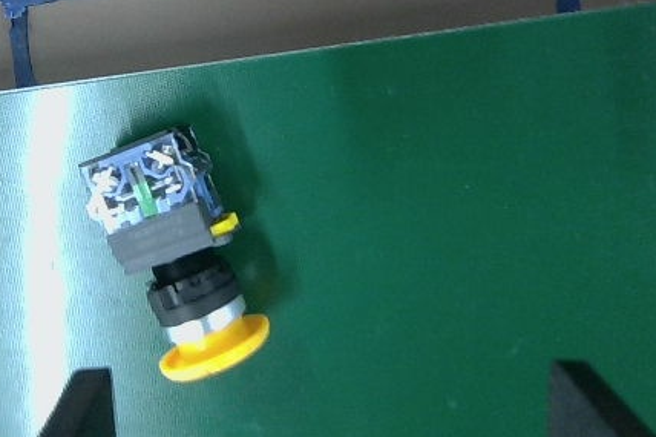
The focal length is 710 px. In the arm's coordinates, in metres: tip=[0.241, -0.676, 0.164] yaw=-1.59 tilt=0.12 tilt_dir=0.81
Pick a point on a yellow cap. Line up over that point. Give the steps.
Yellow cap: at (189, 361)
Spot straight below the gripper: (330, 286)
Gap right in the picture ~ -0.047 m
Gap up in the picture ~ -0.021 m
Picture right, in the arm's axes = (cos(yaw), sin(yaw)) = (cos(-1.59), sin(-1.59)) = (-0.019, -1.000)
Picture up, in the arm's axes = (-sin(yaw), cos(yaw)) = (1.000, -0.019)
Move = gap right * picture right + gap up * picture up = -0.047 * (-0.019, -1.000) + (-0.021) * (1.000, -0.019) = (-0.020, 0.047) m
Target = tip + move = (0.241, -0.676) + (-0.020, 0.047) = (0.221, -0.629) m
Distance to move = sqrt((-0.020)**2 + 0.047**2) = 0.051 m
Lined up before the move (within 0.02 m)? 0.051 >= 0.02, so no
